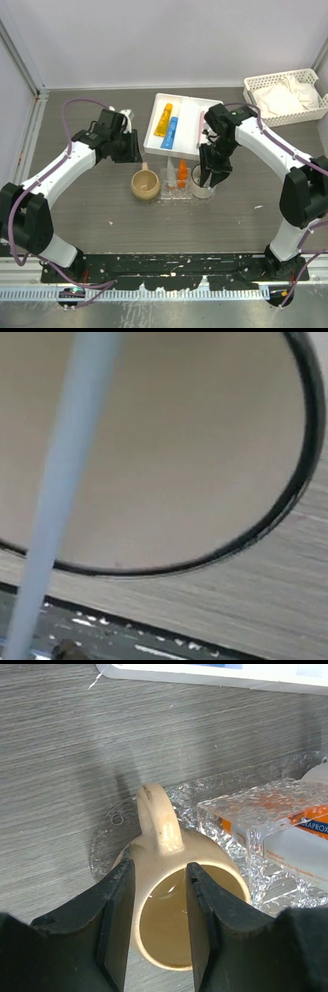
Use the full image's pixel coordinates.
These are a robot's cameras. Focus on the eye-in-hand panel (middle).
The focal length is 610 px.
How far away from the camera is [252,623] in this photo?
33.3 centimetres

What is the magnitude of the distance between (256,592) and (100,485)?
0.567ft

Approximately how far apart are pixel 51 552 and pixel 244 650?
0.230 meters

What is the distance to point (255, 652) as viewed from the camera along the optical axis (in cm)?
35.3

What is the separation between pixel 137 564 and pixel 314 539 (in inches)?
5.89

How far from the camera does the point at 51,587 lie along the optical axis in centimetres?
34.2

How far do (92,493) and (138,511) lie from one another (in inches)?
0.58

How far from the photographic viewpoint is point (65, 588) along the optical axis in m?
0.341

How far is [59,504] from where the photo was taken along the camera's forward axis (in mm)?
152

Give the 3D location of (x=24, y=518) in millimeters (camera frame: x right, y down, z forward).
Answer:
(-34, 5, 150)

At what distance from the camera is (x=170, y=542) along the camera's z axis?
143 millimetres

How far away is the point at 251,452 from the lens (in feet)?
0.413

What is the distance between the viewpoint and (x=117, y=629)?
0.363 m

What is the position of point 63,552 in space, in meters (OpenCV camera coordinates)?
(-0.025, 0.014, 0.151)
